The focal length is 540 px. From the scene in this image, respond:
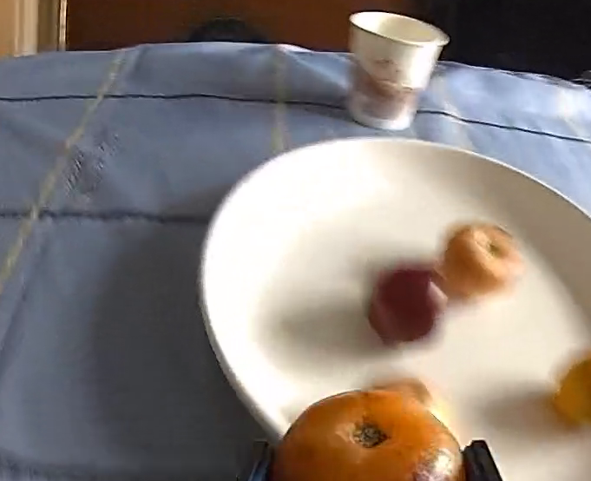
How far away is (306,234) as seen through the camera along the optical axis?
0.980 ft

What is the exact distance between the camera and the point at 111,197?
32.8 centimetres

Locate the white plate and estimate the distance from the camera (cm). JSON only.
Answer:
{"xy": [289, 239], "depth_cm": 29.1}

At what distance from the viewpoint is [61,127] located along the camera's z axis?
39.1 cm

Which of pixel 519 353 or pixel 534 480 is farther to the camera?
pixel 519 353

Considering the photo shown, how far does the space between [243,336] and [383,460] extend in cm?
13.6

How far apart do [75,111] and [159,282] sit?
0.22 metres

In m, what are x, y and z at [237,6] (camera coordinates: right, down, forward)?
(-0.143, -0.532, 1.127)

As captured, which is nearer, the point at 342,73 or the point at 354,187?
the point at 354,187

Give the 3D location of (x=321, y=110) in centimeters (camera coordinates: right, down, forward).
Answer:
(2.0, -11.0, 44.4)

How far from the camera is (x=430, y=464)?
0.315 feet

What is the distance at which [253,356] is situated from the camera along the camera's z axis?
0.22m

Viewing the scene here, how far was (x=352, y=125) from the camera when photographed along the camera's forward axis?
0.43 meters

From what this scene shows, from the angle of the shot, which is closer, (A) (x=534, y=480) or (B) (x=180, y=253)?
(A) (x=534, y=480)

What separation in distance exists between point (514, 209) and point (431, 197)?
0.185ft

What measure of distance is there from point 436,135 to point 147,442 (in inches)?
13.24

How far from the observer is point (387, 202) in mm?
331

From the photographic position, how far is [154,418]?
217 millimetres
